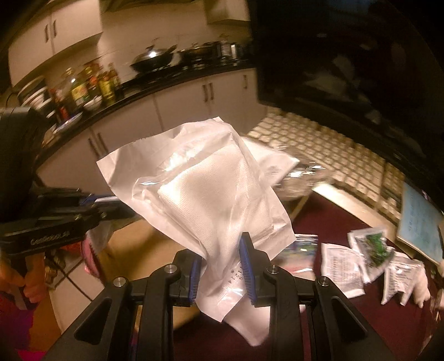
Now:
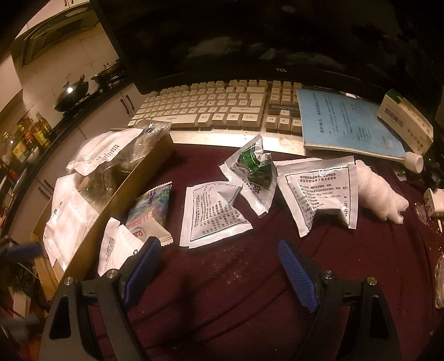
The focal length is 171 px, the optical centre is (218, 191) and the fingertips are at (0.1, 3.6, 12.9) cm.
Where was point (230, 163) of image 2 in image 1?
[356, 234]
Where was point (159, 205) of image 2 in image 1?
[313, 258]
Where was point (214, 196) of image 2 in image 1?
[352, 265]
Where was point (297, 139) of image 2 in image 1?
[391, 227]
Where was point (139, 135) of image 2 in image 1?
[294, 166]
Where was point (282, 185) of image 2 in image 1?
[386, 269]
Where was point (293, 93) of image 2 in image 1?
[399, 183]
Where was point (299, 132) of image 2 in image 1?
[395, 222]
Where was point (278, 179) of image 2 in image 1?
[387, 264]
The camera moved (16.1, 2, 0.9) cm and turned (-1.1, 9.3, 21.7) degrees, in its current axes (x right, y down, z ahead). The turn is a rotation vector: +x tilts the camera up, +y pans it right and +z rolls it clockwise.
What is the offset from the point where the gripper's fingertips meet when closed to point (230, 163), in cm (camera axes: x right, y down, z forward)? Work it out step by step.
Match in image 1: (356, 234)
Lens distortion: too large to triangulate
Depth: about 20.2 cm
Right of the camera = (x - centre x) * depth / focal length = (230 - 218) * 20.2 / 171 = 1.4 cm
Down from the camera = (y - centre y) * depth / focal length = (163 - 191) * 20.2 / 171 = -3.3 cm
From the fingertips = (right, down, depth) - fingertips = (1.4, -3.3, 20.2) - (0.1, 3.6, 12.9) = (1.3, -6.9, 7.3) cm
Between the fingers? no
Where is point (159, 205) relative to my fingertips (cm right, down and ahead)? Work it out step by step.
Match in image 1: (313, 258)
Lens distortion: too large to triangulate
Depth: about 17.2 cm
Right of the camera: about -6.2 cm
Down from the camera: about 1.4 cm
From the fingertips = (right, down, depth) - fingertips = (-6.2, 1.4, 17.2) - (0.1, 3.6, 12.9) = (-6.3, -2.2, 4.3) cm
Between the fingers? no
